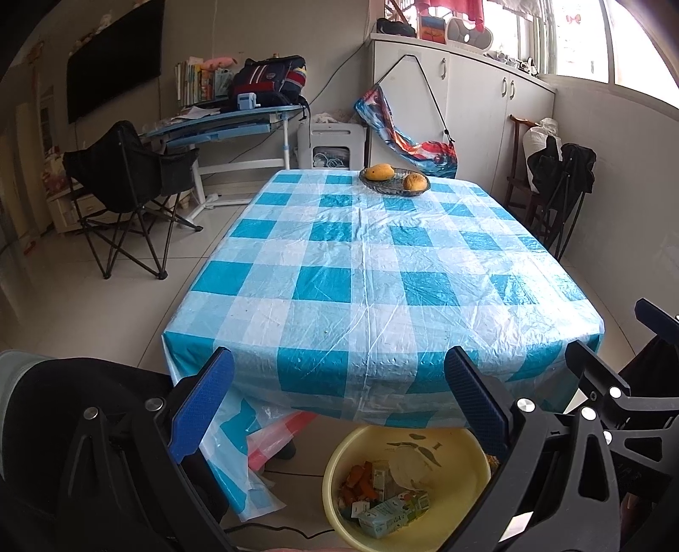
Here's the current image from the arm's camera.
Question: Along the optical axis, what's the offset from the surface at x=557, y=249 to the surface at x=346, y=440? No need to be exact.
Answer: -73cm

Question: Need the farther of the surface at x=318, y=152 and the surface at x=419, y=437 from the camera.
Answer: The surface at x=318, y=152

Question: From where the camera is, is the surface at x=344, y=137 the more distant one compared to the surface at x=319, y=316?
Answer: Yep

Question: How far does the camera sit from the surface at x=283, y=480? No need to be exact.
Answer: 41cm

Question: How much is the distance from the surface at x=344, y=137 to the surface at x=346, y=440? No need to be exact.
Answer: 131cm

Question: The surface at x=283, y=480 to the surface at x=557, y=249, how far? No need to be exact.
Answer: 151cm

